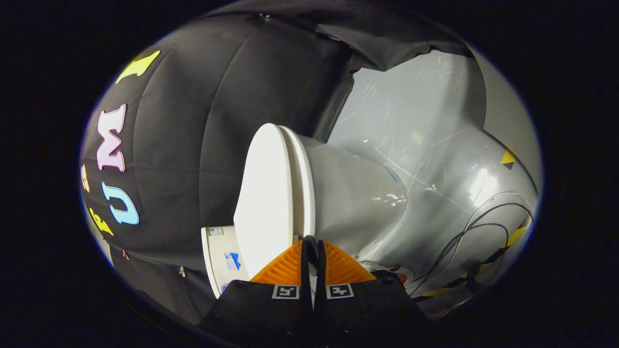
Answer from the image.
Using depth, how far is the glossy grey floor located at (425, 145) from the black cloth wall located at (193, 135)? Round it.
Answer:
85 centimetres
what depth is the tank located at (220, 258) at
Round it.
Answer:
41 centimetres
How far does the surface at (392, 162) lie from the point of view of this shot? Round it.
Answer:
49 centimetres
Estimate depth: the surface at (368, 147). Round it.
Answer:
58 centimetres
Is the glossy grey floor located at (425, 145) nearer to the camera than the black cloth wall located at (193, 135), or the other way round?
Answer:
the glossy grey floor
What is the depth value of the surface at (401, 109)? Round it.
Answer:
44 centimetres
